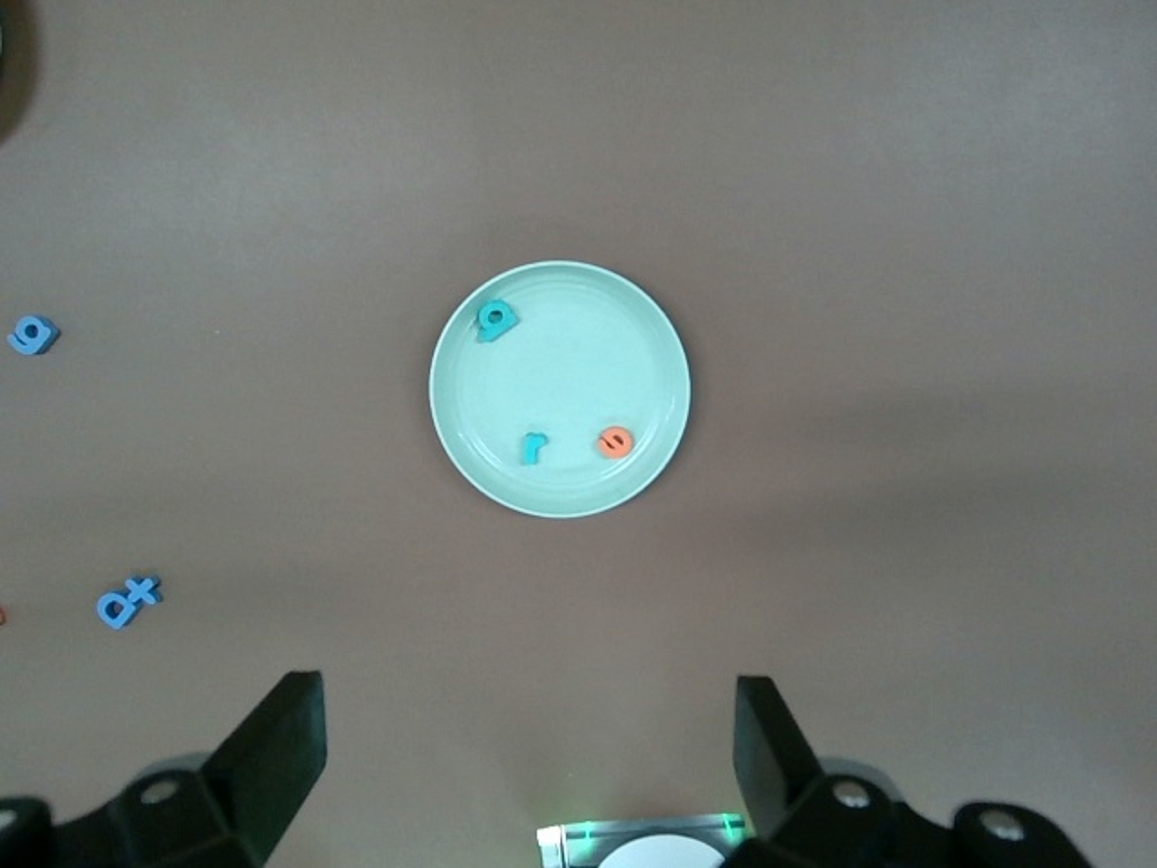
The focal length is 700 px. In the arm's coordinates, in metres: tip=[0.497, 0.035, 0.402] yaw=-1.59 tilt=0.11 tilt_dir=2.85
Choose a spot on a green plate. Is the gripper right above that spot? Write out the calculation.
Green plate: pixel (559, 389)
Going straight down, the gripper lands at: (578, 402)
Gap right in the picture ≈ -0.015 m
Gap up in the picture ≈ 0.011 m
Picture right, in the arm's axes = (cos(yaw), sin(yaw)) = (cos(-1.59), sin(-1.59)) = (-0.019, -1.000)
Picture up, in the arm's axes = (-sin(yaw), cos(yaw)) = (1.000, -0.019)
Move = gap right · picture right + gap up · picture up = -0.015 · (-0.019, -1.000) + 0.011 · (1.000, -0.019) = (0.011, 0.015) m
Goal = tip + move = (0.497, 0.035) + (0.011, 0.015) = (0.508, 0.050) m
Length of the move = √(0.011² + 0.015²) = 0.019 m
Lined up (within 0.02 m)? 0.019 < 0.02, so yes
